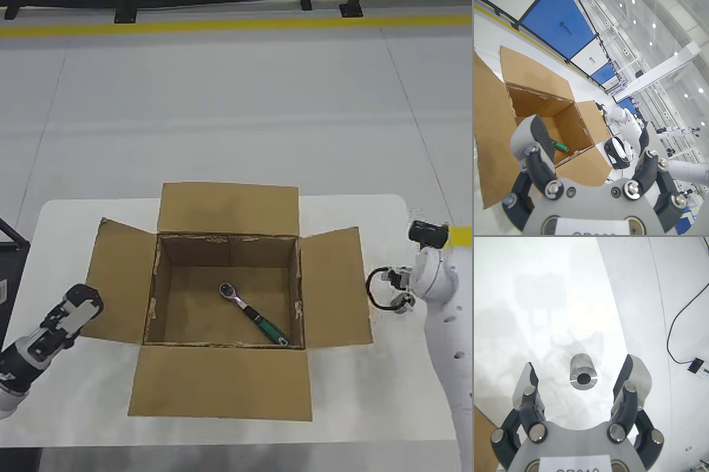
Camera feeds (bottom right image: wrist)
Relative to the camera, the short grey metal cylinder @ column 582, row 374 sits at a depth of 142 mm.
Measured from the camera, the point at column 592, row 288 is 147 mm away.
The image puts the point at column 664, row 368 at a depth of 1009 mm.
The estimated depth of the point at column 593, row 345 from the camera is 180 mm.
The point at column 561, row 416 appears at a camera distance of 231 mm.
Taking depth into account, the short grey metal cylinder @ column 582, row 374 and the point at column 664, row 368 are 1101 mm apart.
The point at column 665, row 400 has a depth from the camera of 1155 mm.
